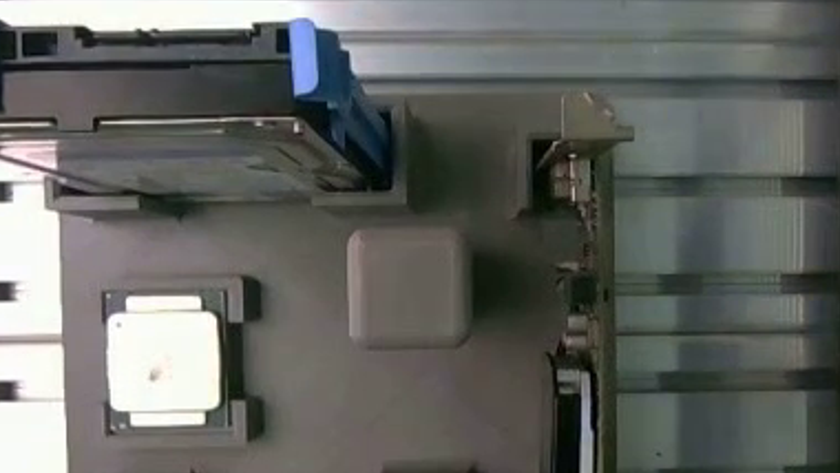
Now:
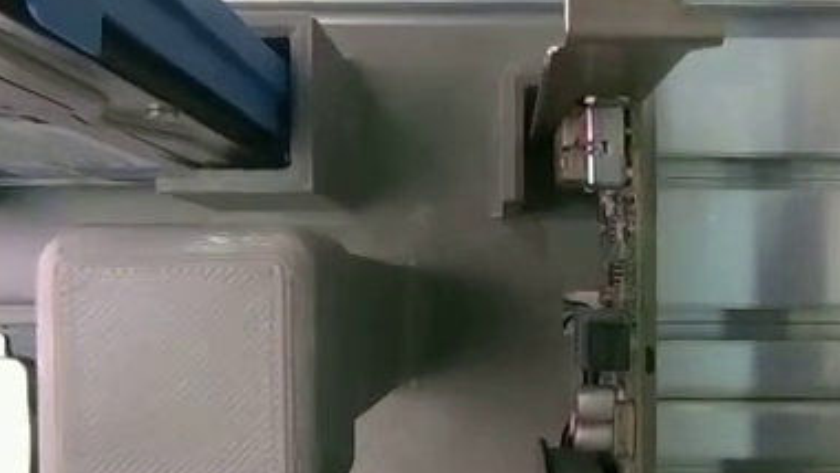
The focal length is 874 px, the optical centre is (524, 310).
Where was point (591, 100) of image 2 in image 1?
[572, 156]
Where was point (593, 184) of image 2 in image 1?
[574, 202]
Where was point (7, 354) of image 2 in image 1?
[203, 308]
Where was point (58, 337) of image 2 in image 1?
[361, 273]
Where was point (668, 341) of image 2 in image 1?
[623, 296]
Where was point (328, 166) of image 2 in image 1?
[411, 188]
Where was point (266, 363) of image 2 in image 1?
[446, 282]
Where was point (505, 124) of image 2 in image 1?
[520, 163]
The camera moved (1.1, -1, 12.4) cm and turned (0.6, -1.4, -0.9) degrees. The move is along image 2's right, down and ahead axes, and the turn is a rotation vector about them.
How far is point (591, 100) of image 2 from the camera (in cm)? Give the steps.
Same point in image 1: (572, 156)
Lens distortion: small
Without the rotation = (572, 156) rotated by (-0.6, 1.4, 0.9) degrees = (596, 166)
Shift in y = 166 - 100 = 66 px
Pixels from centre = 166 - 310 = -144 px
Depth = (focal length * move down - pixels from centre * move ahead) / shift = (874 * (-1) - (-144) * 12.4) / 66 = (-874 - (-1785.6)) / 66 = 911.6 / 66 = 13.8 cm
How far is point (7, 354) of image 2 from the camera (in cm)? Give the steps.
Same point in image 1: (203, 308)
Lens distortion: small
Without the rotation = (203, 308) rotated by (-0.6, 1.4, 0.9) degrees = (227, 312)
Shift in x = 227 - 7 = 220 px
Pixels from centre = 227 - 524 = -297 px
Depth = (focal length * move right - pixels from centre * move ahead) / shift = (874 * 1.1 - (-297) * 12.4) / 220 = (961.4 - (-3682.8)) / 220 = 4644.2 / 220 = 21.1 cm
